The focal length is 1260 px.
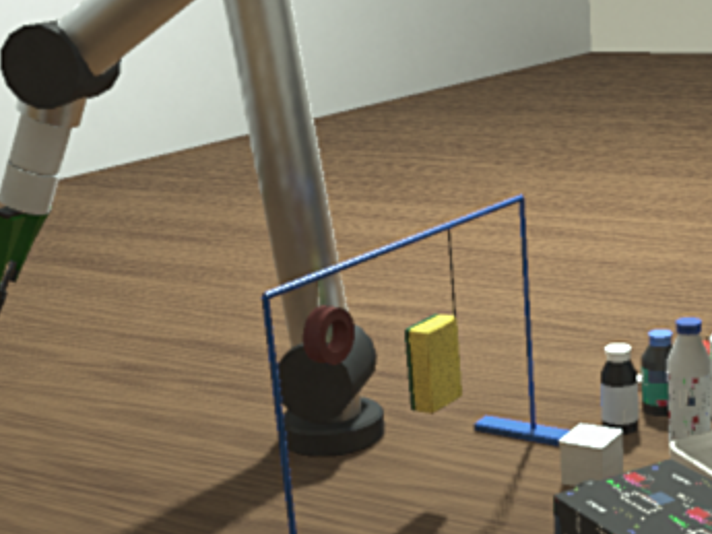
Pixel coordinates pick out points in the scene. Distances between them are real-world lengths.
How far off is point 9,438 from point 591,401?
768 mm

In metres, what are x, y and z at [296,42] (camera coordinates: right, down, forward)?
(-0.067, -0.259, 1.503)

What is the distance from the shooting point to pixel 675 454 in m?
1.420

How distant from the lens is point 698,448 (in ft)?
4.796

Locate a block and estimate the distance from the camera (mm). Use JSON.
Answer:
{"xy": [591, 454], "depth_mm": 1388}

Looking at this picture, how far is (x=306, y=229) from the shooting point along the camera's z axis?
5.015ft

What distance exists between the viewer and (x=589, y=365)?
179.9 centimetres

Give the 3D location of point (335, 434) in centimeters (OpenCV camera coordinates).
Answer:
(-2.5, 20.4, 155.8)

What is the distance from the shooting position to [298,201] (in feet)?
4.988

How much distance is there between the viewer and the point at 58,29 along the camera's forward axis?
1.570 metres

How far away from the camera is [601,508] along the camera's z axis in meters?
1.215

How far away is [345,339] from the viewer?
1223mm
